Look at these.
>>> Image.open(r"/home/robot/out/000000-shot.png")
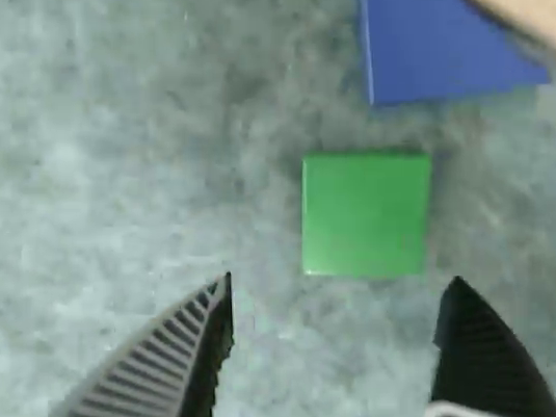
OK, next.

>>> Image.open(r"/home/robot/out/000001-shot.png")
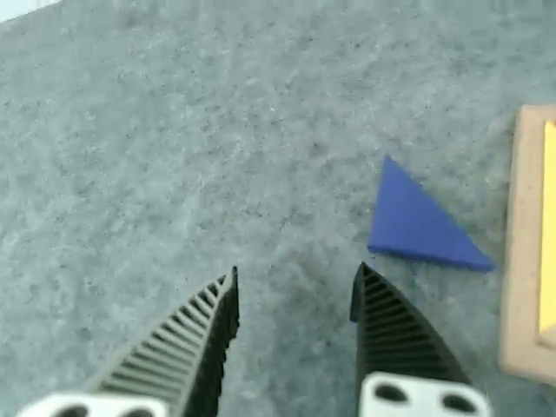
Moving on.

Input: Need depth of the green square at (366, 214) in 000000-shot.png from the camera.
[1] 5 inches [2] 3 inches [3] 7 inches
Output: 1
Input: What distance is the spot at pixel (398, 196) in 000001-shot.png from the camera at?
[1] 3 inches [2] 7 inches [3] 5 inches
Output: 2
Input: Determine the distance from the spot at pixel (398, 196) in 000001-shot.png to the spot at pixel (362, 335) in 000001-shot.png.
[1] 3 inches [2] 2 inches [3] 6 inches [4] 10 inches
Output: 1
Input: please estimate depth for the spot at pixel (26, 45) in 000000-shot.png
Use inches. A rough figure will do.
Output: 4 inches
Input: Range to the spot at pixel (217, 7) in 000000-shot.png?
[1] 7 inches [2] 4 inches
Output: 2
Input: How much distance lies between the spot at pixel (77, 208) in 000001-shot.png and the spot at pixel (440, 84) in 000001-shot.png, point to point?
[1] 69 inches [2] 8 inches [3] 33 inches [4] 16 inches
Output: 2
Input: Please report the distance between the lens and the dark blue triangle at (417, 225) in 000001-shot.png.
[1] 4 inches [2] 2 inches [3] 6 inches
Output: 3
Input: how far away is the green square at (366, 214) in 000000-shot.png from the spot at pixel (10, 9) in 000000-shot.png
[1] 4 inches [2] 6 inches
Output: 1
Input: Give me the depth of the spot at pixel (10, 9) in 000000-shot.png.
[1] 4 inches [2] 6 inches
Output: 1
